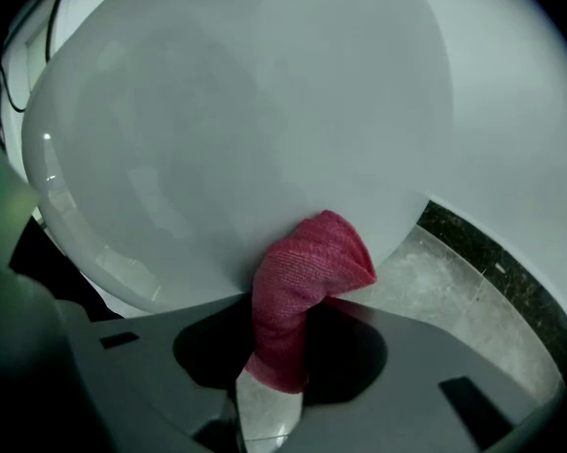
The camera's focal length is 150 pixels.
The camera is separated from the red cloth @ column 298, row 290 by 0.072 metres.
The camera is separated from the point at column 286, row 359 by 0.070 metres.
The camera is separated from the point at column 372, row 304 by 0.251 metres.
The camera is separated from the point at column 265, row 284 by 0.076 metres.
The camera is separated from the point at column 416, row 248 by 0.314 metres.
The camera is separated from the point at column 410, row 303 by 0.222 metres.
